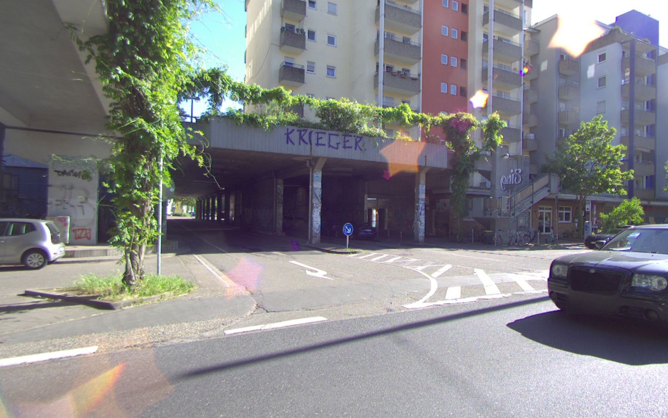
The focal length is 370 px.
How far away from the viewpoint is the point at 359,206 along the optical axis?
32.7 metres

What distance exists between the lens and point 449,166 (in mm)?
27509

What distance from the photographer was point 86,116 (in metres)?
15.3

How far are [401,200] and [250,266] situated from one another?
2599 cm

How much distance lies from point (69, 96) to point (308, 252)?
10.2m

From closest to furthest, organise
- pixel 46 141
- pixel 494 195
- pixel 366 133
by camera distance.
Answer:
1. pixel 46 141
2. pixel 366 133
3. pixel 494 195

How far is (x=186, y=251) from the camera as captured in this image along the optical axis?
1643cm

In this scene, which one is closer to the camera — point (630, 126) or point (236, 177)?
point (236, 177)

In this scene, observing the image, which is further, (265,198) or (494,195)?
(265,198)

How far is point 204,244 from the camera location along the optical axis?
2025cm

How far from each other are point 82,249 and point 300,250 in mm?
8721

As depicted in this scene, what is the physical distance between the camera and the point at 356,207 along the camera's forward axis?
109 feet

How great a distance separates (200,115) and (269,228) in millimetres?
12014

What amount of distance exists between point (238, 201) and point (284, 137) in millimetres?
24895

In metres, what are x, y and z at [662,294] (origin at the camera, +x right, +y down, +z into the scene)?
(4.31, 1.08, 4.84)

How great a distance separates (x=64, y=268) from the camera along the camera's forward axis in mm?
11065

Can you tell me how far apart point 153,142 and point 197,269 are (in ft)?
15.1

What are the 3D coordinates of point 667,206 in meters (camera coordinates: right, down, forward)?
(41.30, -0.33, 45.65)

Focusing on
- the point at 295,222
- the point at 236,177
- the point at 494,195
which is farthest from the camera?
the point at 295,222

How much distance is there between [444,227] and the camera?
99.9 feet

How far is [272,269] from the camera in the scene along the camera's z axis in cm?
1095

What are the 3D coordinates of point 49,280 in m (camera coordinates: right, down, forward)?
(-6.68, 1.62, 8.94)

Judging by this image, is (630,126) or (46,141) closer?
(46,141)
